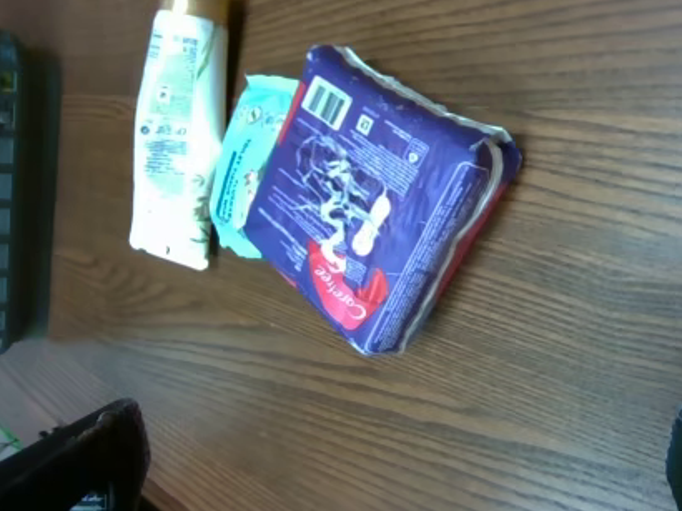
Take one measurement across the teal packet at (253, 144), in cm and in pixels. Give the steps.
Real size ≈ 12.5 cm
Endpoints: (230, 249), (268, 76)
Size in pixels = √((268 − 230)² + (249 − 76)²) = 177 px
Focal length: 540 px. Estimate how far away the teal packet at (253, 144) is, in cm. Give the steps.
Distance = focal length × real size ÷ size in pixels = 540 × 12.5 ÷ 177 = 38.1 cm
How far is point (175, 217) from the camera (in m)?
0.42
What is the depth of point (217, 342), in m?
0.43
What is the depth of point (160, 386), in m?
0.48
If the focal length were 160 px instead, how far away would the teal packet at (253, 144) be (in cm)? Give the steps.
Distance = focal length × real size ÷ size in pixels = 160 × 12.5 ÷ 177 = 11.3 cm
